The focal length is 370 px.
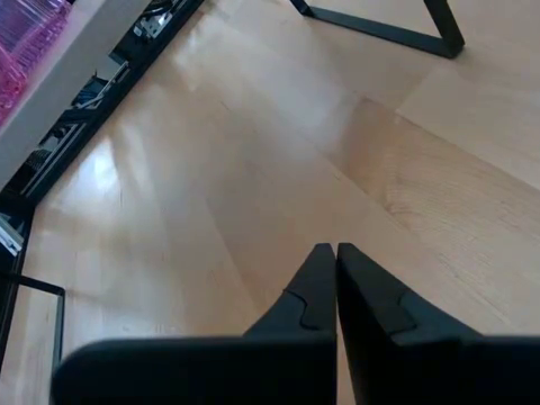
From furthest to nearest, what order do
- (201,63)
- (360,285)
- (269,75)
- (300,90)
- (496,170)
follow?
(201,63)
(269,75)
(300,90)
(496,170)
(360,285)

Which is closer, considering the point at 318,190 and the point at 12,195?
the point at 318,190

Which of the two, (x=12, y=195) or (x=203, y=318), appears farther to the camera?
(x=12, y=195)

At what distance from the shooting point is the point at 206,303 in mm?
252

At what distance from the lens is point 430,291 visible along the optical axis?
0.155 m

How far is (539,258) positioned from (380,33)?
20.2cm

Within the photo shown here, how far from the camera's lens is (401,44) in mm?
247

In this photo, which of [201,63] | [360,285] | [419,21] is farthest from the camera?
[201,63]

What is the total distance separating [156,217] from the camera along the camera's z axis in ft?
1.185

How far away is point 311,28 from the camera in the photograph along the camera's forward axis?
343mm

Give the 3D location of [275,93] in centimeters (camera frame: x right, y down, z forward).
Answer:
(0.5, -9.7, 32.6)

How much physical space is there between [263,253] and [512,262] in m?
0.142

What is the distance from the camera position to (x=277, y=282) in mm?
218

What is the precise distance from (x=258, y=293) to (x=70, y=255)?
1.114 ft

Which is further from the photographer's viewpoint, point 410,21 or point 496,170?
point 410,21

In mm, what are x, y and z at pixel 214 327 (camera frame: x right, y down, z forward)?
(-35, 80, 235)

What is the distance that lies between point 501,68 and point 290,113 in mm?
153

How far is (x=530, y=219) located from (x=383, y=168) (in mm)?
81

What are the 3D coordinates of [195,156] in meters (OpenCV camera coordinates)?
(-0.073, -0.045, 0.368)

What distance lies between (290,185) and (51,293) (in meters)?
0.339

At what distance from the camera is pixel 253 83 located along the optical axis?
1.191 ft

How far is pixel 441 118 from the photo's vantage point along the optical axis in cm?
19.4

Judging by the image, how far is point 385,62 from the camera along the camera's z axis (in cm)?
25.0
